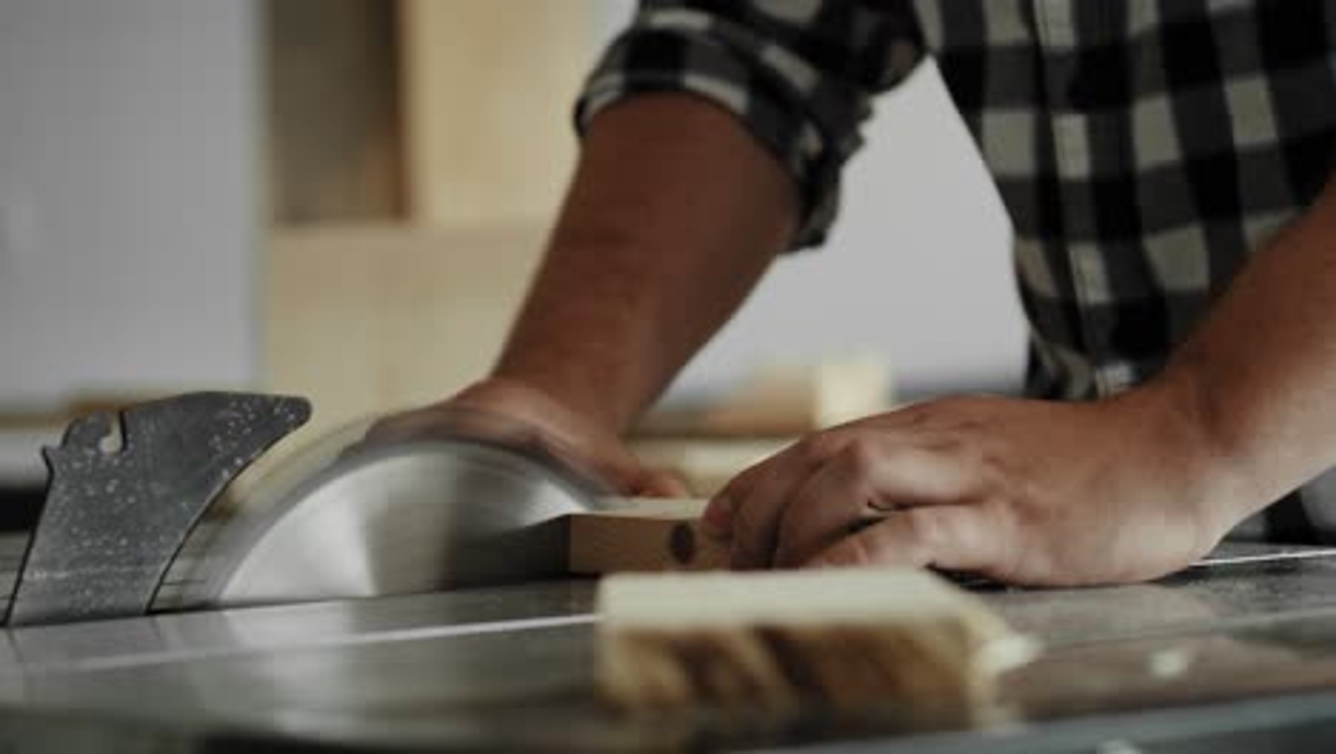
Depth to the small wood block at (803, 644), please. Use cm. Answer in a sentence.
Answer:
It's roughly 89.7 cm from the lens.
